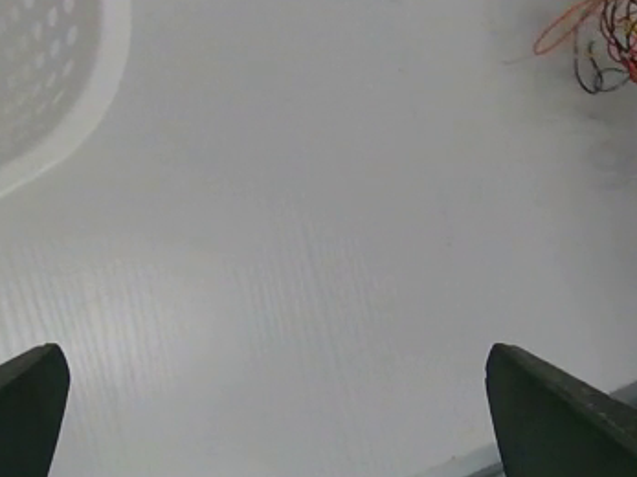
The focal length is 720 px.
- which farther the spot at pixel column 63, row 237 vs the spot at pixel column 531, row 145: the spot at pixel column 531, row 145
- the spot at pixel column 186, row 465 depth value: 31cm
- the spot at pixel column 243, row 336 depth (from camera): 34cm
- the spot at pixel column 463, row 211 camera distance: 43cm
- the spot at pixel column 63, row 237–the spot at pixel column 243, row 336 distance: 9cm
